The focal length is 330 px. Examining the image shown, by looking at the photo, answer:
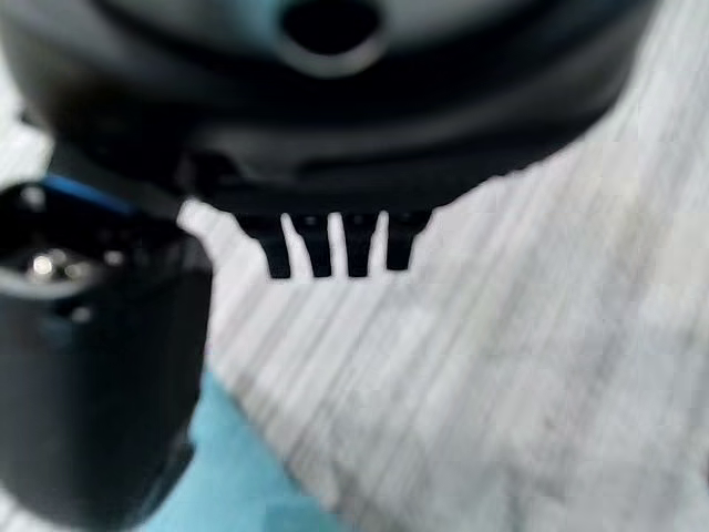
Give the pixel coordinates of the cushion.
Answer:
(238,481)

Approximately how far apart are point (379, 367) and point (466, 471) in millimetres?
96

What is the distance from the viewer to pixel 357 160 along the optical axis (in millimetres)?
56

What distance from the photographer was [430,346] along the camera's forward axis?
27.3 cm

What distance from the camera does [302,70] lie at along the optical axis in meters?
0.043

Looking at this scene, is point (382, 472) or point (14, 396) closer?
point (14, 396)

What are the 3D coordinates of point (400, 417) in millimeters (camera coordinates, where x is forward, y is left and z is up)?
(259, -36, -109)

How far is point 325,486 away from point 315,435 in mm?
35

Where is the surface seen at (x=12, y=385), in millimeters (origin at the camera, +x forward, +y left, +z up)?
(50, 51, -16)

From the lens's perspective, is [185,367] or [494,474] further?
[494,474]

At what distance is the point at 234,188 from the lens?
63 mm

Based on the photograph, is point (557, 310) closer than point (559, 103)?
No

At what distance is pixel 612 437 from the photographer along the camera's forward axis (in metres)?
0.242

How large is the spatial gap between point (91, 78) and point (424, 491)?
28.3cm

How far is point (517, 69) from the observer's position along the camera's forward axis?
45mm

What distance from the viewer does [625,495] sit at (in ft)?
0.755

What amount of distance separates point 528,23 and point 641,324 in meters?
0.309

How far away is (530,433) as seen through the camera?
0.814 ft
